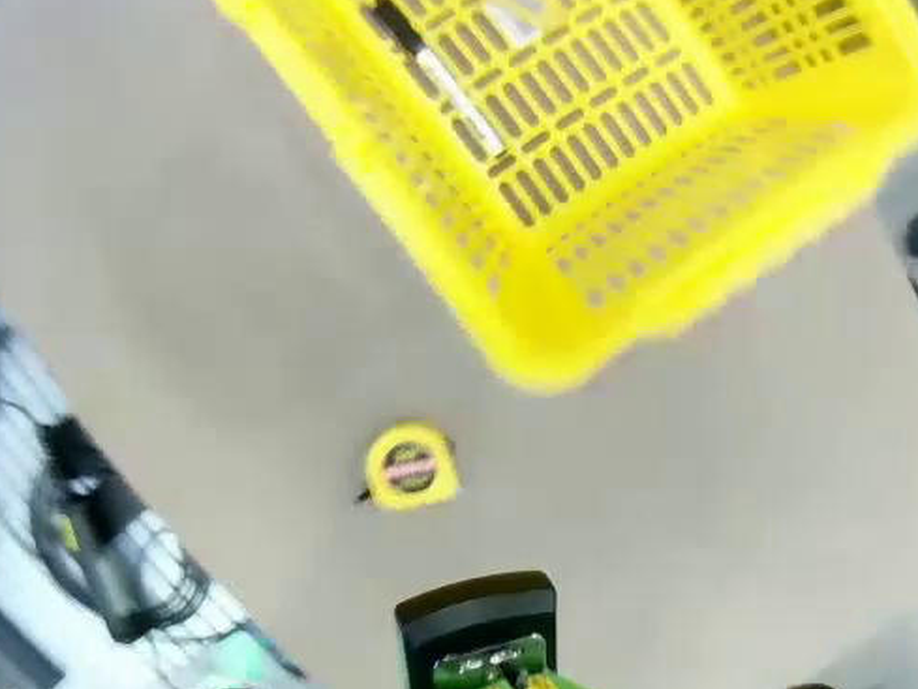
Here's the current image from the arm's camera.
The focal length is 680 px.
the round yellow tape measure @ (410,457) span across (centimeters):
6.4
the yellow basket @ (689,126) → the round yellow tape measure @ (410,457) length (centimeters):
30.0
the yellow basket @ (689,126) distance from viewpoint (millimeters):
418
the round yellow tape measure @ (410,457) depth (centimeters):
47.1
